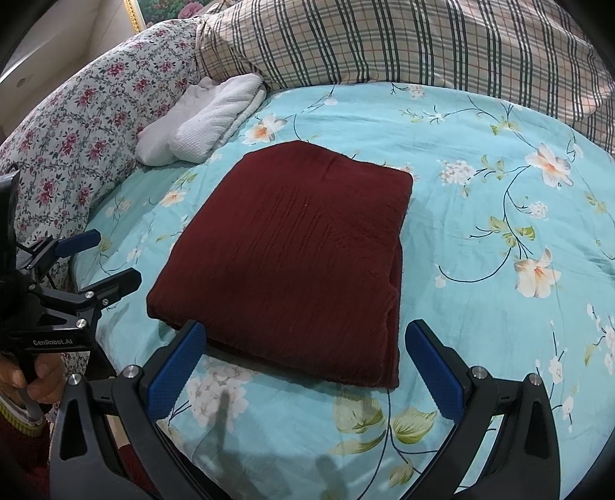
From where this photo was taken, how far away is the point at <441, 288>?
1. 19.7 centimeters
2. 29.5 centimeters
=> 1.
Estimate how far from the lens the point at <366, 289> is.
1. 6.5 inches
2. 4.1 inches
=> 1.
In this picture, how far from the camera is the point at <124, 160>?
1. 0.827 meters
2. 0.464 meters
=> 2.
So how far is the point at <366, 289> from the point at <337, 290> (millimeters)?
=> 21 millimeters
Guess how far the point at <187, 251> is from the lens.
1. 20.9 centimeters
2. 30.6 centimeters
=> 1.
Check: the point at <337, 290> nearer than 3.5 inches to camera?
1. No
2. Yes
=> 1.
